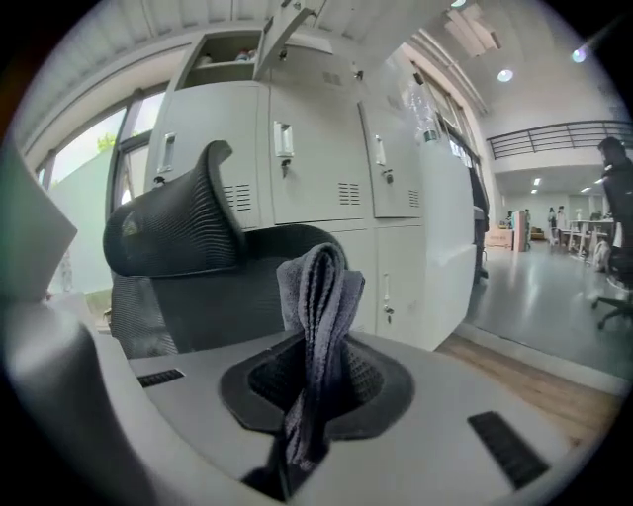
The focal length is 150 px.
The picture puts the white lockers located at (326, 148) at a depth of 371 millimeters.
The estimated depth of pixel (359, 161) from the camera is 415 millimeters.
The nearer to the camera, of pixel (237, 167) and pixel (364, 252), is pixel (237, 167).
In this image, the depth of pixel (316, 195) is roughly 371 millimeters.
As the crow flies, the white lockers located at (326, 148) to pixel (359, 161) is 111 millimeters.
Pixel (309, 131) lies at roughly 347 millimeters from the camera.
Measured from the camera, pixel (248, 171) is 306 millimeters away.
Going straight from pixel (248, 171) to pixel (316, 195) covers 174 millimeters.
